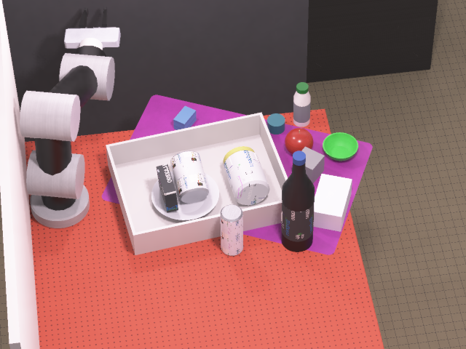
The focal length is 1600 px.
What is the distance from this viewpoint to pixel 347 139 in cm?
401.7

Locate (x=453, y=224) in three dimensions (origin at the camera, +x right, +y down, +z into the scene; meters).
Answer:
(0.679, 0.154, 4.925)

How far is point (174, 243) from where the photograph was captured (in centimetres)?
381.0

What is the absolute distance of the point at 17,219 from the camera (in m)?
3.332

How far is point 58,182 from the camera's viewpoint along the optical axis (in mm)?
3766

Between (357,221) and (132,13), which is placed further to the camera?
(357,221)

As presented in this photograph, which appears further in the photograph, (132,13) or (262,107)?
(262,107)

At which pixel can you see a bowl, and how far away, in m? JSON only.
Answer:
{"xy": [340, 146], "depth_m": 4.022}

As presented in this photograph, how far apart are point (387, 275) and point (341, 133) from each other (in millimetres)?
902

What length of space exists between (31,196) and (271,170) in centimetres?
59.7

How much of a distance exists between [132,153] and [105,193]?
0.405 feet

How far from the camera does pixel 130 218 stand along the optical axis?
3.782m

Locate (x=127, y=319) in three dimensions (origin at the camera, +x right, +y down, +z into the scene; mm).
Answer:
(-242, 335, 3679)

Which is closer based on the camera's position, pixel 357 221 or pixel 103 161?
pixel 103 161

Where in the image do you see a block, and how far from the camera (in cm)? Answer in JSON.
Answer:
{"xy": [185, 118], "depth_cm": 404.9}

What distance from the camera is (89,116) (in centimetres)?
447.4

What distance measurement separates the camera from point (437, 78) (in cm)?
534.4

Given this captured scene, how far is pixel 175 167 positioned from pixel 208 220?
180 millimetres

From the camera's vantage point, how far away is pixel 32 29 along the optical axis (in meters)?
4.199
